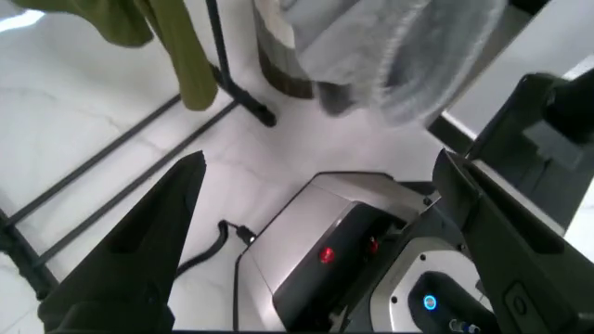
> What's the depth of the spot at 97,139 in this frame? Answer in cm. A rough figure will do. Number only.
89
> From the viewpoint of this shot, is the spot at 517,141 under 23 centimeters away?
No
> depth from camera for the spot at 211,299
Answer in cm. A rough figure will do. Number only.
75
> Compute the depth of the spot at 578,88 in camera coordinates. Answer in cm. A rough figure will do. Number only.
39
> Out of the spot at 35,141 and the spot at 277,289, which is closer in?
spot at 277,289
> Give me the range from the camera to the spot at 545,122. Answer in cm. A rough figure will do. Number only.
42
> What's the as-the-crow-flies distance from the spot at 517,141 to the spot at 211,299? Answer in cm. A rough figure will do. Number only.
72
